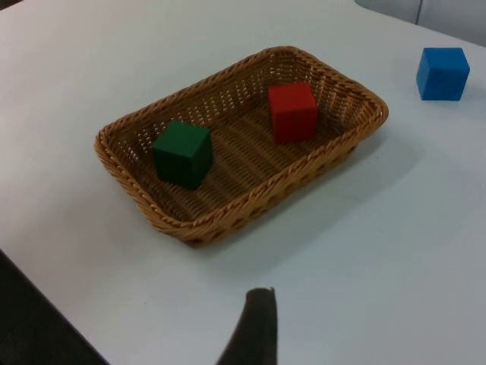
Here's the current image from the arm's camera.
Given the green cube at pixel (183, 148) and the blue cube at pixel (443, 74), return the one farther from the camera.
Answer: the blue cube
